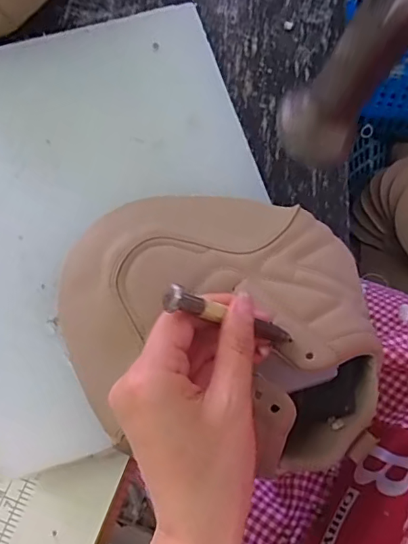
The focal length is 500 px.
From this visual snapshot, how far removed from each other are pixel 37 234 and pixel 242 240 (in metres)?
0.129

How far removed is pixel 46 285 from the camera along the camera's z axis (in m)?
0.311

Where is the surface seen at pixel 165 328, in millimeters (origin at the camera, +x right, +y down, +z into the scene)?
(-18, 27, 232)

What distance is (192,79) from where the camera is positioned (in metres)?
0.368

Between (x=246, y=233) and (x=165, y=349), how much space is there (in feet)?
0.356

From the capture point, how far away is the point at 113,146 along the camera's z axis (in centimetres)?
34.8

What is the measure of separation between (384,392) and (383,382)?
10mm

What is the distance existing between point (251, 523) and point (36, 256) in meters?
0.295

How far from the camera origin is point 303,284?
298mm

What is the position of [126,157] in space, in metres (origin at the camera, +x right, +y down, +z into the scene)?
(-0.051, -0.074, 0.344)

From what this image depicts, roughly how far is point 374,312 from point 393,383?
0.087 m

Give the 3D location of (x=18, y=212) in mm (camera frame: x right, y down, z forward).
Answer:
(-117, -36, 330)

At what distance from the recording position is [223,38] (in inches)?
16.02

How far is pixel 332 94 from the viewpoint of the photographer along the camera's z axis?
0.591ft

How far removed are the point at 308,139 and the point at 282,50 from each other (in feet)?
0.778

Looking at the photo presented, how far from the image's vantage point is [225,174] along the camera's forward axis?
33.7 centimetres

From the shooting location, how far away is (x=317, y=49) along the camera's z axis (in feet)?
1.328

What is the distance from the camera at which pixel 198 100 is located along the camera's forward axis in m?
0.361
